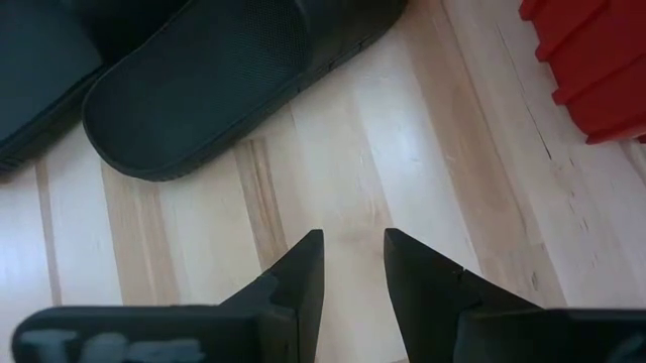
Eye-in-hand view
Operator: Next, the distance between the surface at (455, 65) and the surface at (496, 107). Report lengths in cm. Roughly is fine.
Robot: 4 centimetres
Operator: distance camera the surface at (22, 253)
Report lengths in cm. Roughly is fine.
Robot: 21 centimetres
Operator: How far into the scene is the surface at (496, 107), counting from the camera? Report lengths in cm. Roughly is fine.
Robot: 22 centimetres
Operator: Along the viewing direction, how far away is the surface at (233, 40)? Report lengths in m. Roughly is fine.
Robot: 0.20 metres
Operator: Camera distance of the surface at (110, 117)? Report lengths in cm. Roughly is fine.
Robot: 19 centimetres
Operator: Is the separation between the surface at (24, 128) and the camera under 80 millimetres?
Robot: no
